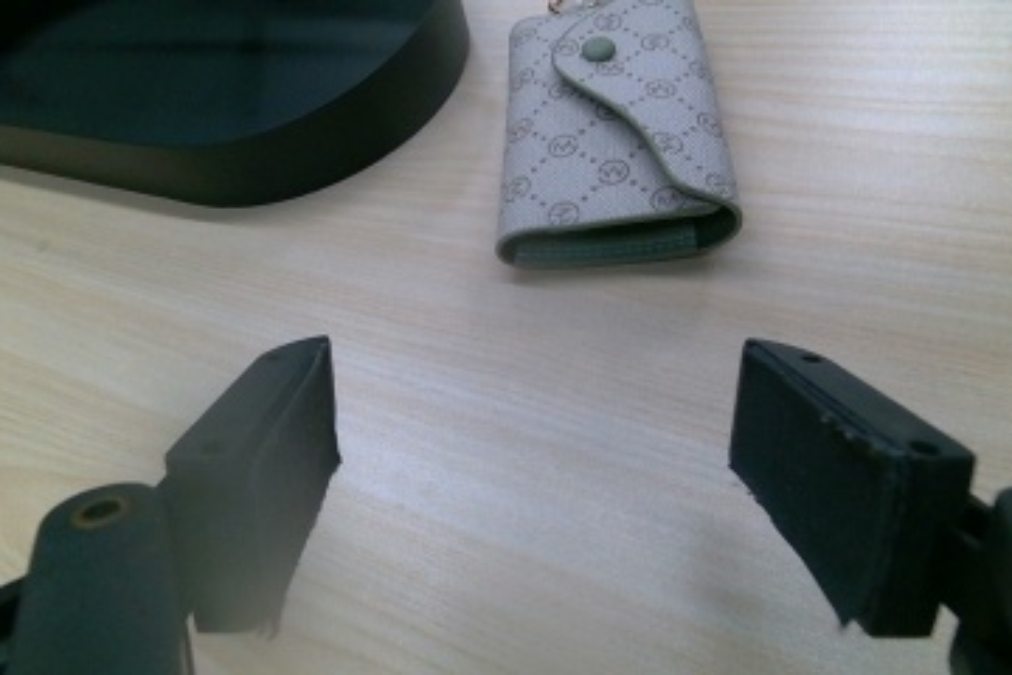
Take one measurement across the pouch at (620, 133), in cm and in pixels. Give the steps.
Actual size ≈ 6.1 cm
Endpoints: (507, 133), (721, 133)
Size in the image = 721 − 507 = 214 px
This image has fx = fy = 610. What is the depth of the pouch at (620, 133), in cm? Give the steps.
Distance = focal length × actual size ÷ size in the image = 610 × 6.1 ÷ 214 = 17.4 cm
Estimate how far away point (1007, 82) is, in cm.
17.9
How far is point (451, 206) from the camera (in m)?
0.202
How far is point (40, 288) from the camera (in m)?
0.227
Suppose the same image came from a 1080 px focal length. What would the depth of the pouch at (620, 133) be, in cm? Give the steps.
Distance = focal length × actual size ÷ size in the image = 1080 × 6.1 ÷ 214 = 30.8 cm
